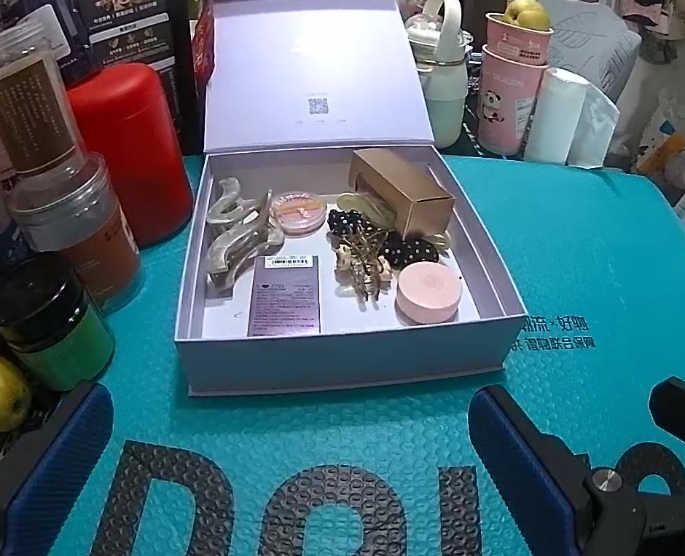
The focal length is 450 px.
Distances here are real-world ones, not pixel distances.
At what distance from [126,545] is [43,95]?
0.289 m

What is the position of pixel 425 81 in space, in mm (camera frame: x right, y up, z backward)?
(98, 220, -466)

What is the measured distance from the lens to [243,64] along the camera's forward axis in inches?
16.56

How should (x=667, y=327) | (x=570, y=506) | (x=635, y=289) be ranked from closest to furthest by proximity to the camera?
1. (x=570, y=506)
2. (x=667, y=327)
3. (x=635, y=289)

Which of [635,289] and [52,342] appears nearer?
[52,342]

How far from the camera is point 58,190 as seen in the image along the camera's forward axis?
0.261 metres

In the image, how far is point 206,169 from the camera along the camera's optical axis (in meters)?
0.388

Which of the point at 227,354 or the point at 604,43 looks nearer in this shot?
the point at 227,354

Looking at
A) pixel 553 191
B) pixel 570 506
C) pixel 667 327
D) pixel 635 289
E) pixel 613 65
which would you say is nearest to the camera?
pixel 570 506

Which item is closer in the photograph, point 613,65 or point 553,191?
point 553,191

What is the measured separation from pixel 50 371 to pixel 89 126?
0.188 meters

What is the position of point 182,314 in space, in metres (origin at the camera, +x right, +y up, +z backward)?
(-0.100, -0.023, -0.267)

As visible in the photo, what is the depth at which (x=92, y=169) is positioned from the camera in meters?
0.278

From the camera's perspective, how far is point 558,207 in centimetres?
44.9

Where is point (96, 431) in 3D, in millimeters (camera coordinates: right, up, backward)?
(-60, -40, -95)

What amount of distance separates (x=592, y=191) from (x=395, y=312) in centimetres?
32.2

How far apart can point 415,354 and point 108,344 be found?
8.42 inches

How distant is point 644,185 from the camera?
49.5 cm

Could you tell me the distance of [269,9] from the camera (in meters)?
0.446

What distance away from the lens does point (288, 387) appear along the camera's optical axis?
0.284 meters

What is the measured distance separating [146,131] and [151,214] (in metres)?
0.077

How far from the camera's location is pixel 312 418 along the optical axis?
0.907 feet

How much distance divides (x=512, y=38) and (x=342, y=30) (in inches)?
7.83
